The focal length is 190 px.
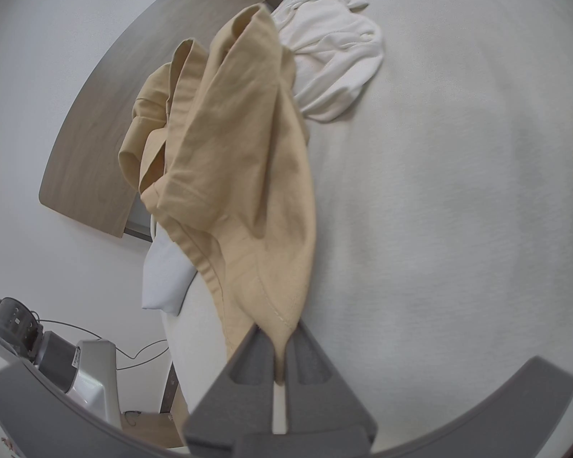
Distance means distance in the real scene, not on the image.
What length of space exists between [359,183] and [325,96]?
7.1 centimetres

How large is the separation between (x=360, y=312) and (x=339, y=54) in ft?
0.553

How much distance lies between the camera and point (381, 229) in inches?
2.91

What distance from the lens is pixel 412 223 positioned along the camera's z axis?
65mm

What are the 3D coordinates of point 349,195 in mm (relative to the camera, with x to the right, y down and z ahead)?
(32, -16, 90)

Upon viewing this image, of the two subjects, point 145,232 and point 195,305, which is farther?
point 145,232

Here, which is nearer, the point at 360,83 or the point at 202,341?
the point at 360,83

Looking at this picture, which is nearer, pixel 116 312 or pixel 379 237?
pixel 379 237

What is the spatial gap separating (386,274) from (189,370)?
8.03 inches

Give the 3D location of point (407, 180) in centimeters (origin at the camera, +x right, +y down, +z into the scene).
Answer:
(5.2, -2.0, 7.0)

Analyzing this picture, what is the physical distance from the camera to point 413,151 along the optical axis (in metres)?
0.071

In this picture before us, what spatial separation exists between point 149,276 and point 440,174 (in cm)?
31.2

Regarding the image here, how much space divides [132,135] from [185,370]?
0.270 metres

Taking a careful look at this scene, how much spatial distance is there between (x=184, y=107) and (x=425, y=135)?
16.9 centimetres

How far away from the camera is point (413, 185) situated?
68 millimetres

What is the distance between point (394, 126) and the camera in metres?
0.080

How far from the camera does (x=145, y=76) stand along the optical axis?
44.1 cm

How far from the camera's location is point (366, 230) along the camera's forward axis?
0.257 ft

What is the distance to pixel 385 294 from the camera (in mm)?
65

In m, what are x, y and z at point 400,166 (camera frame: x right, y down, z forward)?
(0.052, -0.028, 0.074)

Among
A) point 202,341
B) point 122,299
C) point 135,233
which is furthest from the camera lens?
point 122,299

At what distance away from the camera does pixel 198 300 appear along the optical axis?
169mm

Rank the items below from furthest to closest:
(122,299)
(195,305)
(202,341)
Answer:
(122,299) > (195,305) > (202,341)
